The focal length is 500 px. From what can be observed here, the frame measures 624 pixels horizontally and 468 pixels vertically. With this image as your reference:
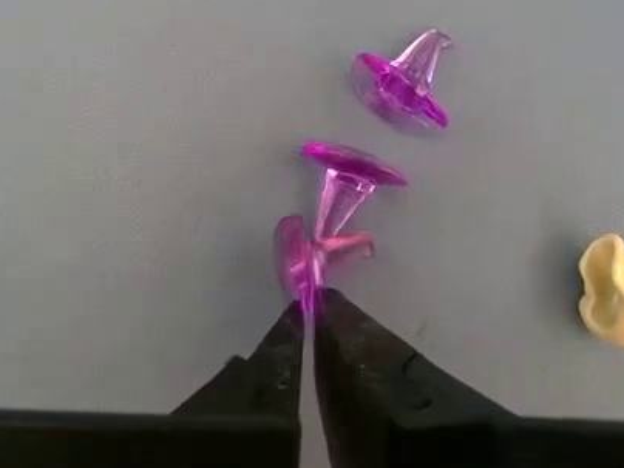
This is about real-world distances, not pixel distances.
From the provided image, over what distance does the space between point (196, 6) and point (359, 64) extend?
0.04m

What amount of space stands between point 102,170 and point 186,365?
4.7 centimetres

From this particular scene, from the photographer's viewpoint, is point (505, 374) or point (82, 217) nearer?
point (82, 217)

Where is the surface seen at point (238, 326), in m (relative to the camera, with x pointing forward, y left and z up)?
(0.111, 0.017, -0.021)

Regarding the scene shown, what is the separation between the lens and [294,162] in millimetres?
111

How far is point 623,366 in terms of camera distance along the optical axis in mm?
129

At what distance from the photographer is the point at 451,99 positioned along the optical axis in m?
0.12

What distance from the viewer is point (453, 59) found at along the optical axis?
0.12 metres

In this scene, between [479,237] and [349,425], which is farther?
[479,237]

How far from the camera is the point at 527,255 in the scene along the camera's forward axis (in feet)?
0.40

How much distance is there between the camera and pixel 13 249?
100 mm

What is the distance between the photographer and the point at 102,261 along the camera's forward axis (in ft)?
0.34

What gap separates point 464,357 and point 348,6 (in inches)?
3.29

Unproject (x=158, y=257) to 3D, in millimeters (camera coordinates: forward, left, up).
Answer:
(106, 34, -5)

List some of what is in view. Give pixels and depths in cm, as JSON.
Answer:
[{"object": "purple witch hat", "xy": [298, 258], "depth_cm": 11.0}]

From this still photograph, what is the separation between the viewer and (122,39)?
102 mm

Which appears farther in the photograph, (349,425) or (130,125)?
(130,125)
